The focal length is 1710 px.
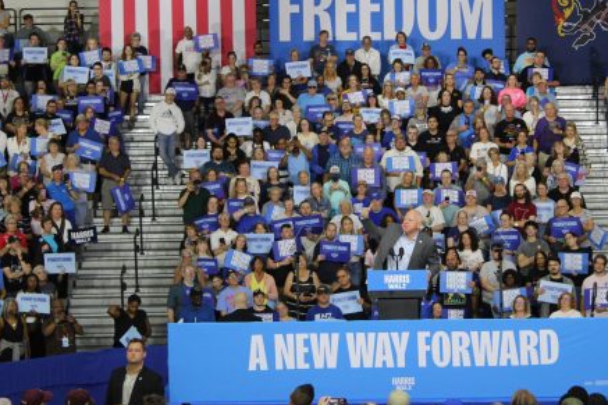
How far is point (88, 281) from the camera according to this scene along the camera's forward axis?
88.9 ft

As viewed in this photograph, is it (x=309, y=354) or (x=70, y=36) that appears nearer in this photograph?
(x=309, y=354)

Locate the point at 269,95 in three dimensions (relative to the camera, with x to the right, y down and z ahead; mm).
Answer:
(-610, -1878, 29915)

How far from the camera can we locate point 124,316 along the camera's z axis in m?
23.9

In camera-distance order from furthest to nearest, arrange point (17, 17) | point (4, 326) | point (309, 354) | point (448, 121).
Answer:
1. point (17, 17)
2. point (448, 121)
3. point (4, 326)
4. point (309, 354)

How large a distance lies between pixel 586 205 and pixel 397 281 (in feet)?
29.8

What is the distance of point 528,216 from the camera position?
25.4 metres

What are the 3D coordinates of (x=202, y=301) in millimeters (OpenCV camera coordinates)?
(-1426, 1387, 24023)

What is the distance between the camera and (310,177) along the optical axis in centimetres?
2769

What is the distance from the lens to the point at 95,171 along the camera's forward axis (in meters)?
27.9

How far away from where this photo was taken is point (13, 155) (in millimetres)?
27806

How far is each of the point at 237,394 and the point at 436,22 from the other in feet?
46.2

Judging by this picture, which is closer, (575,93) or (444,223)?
(444,223)

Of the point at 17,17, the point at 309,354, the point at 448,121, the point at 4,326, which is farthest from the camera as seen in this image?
the point at 17,17

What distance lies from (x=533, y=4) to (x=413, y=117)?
16.1ft

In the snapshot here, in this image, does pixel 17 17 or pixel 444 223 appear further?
pixel 17 17

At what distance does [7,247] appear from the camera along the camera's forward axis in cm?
2486

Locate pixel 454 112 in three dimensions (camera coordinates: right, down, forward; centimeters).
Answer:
(254, -153, 2875)

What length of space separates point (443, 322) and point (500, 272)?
12.5 ft

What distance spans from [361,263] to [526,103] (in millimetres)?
5977

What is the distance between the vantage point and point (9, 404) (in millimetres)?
14357

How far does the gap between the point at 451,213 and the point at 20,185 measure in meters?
6.80

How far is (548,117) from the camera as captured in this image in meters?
28.1
